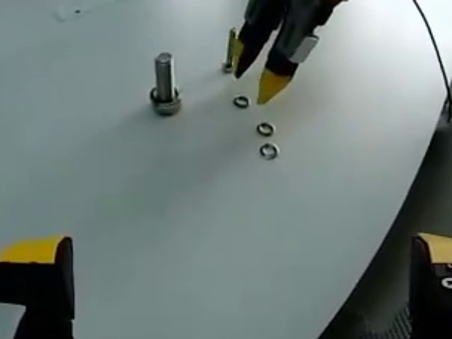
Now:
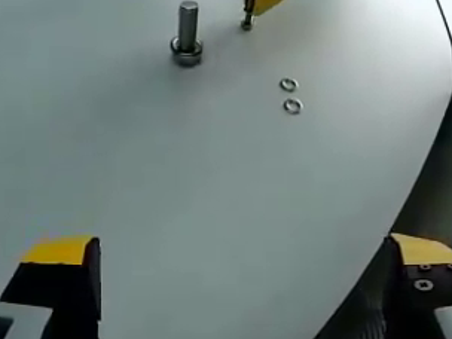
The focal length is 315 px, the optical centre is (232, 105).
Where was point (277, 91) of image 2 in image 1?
[254, 136]
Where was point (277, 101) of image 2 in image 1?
[254, 146]
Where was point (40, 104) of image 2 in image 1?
[30, 153]
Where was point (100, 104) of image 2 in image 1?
[85, 154]
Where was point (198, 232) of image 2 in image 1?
[174, 275]
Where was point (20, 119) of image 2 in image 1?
[12, 167]
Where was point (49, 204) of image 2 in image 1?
hidden
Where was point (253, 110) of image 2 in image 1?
[229, 156]
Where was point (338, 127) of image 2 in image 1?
[314, 168]
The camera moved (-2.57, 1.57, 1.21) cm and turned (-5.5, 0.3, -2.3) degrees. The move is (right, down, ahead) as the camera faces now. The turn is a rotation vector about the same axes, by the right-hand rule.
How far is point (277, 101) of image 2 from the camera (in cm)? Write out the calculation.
In image 1: (254, 146)
Lens distortion: small
With the camera's turn undone = (254, 146) rotated by (5.5, -0.3, 2.3) degrees = (251, 116)
Parallax in x = 251 - 277 = -26 px
Pixels from centre = 251 - 232 = 19 px
Depth = (focal length × move right - pixels from centre × move ahead) / parallax = (315 × (-2.57) - 19 × 1.21) / (-26) = (-809.55 - 22.99) / (-26) = -832.54 / (-26) = 32.0 cm
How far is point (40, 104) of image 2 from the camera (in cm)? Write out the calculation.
In image 1: (30, 153)
Lens distortion: too large to triangulate
Depth ≈ 26.5 cm
